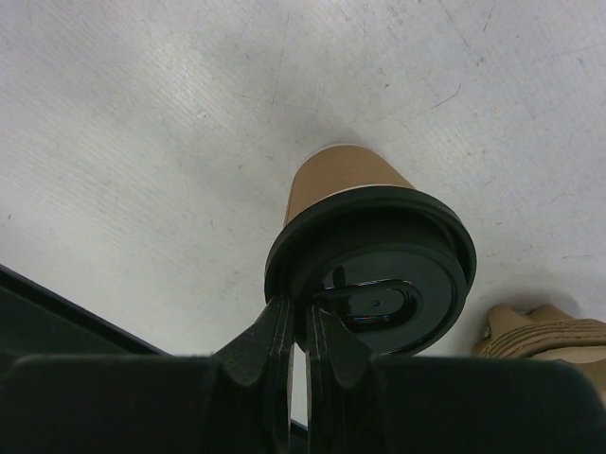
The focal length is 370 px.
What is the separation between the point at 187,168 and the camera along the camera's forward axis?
0.233 meters

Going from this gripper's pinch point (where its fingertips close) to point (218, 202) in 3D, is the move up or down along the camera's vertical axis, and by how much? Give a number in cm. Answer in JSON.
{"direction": "up", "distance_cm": 3.4}

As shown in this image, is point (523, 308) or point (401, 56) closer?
point (401, 56)

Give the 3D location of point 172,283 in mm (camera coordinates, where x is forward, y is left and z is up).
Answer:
(283, 97, -44)

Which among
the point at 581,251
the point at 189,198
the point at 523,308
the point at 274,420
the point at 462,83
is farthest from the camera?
the point at 523,308

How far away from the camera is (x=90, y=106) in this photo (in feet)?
0.684

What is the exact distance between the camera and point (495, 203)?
260 millimetres

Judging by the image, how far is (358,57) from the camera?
0.202 meters

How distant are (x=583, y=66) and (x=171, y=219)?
0.268 m

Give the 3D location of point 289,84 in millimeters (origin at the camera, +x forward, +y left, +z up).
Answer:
(208, 7, 79)

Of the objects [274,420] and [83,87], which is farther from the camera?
[83,87]

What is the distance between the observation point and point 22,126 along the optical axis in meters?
0.212

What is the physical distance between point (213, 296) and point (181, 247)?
52 millimetres

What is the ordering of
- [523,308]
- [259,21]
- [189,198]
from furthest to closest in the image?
1. [523,308]
2. [189,198]
3. [259,21]

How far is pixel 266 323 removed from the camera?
0.314ft

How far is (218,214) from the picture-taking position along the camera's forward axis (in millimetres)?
252

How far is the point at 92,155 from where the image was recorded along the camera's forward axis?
22.4cm

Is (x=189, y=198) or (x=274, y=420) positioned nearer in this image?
(x=274, y=420)

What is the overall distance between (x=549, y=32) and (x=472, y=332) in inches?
9.51

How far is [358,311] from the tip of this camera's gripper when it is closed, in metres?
0.031

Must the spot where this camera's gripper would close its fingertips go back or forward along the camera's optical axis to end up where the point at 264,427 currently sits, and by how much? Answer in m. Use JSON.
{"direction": "back", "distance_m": 0.093}

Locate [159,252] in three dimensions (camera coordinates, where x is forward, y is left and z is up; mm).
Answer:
(266, 101, -19)

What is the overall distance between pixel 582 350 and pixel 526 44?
19.9 centimetres

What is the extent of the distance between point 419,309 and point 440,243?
0.031m

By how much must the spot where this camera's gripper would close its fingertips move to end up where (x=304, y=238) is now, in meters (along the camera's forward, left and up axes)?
(-0.009, -0.004, 0.014)

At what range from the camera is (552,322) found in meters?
0.261

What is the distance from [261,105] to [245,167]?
0.041 m
